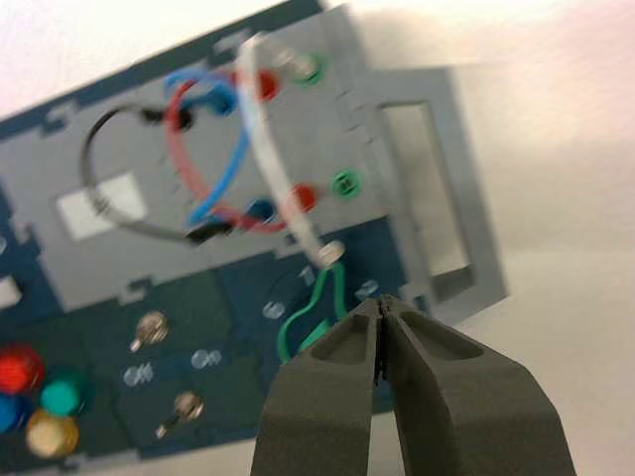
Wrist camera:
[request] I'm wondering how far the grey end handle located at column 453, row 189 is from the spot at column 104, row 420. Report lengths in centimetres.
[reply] 26.2 cm
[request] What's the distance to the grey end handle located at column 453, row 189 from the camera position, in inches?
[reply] 8.1 in
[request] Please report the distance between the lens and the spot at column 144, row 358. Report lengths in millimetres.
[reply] 266 mm
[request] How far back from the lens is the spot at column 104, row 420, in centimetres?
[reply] 28.5 cm
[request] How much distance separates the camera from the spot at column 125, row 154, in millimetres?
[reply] 235 mm
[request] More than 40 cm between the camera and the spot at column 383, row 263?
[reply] No
